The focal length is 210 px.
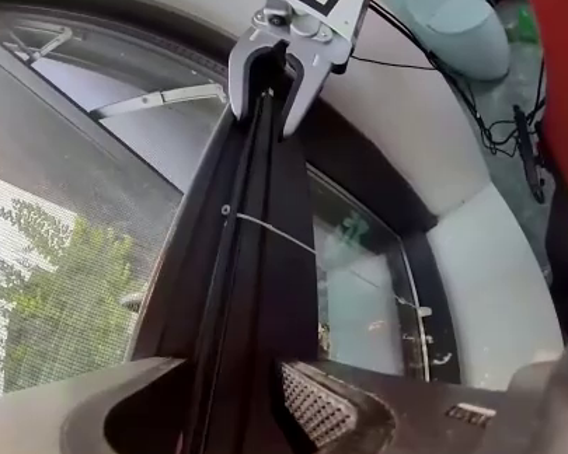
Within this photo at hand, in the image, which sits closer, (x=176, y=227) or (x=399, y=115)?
(x=176, y=227)

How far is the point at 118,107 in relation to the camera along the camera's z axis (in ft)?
1.14

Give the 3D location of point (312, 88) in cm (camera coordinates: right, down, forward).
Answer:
(3.3, -13.9, 20.2)

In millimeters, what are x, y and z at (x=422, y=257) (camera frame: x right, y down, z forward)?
(424, 82, 610)

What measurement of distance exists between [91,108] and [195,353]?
0.58 meters

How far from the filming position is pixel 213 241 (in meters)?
0.12

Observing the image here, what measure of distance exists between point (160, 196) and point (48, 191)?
0.29 meters

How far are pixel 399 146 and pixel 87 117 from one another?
0.73 m

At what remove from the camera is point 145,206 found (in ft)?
1.55

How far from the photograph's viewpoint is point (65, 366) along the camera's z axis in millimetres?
196

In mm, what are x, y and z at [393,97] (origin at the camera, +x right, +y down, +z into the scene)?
(242, -277, 417)

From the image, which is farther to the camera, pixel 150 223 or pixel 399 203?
pixel 399 203

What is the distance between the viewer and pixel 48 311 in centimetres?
20.6

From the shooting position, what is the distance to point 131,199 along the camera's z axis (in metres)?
0.44

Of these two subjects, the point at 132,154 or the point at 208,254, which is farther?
the point at 132,154

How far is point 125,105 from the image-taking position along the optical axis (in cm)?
34.7

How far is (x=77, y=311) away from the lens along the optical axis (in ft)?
0.84

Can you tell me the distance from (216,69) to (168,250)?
356 millimetres

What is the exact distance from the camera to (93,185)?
0.35m

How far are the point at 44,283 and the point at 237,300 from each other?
406 mm

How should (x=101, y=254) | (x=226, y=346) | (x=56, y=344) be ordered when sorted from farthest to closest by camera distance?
(x=101, y=254) → (x=56, y=344) → (x=226, y=346)

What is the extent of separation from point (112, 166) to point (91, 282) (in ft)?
0.96

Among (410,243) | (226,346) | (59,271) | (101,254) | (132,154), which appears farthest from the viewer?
(410,243)
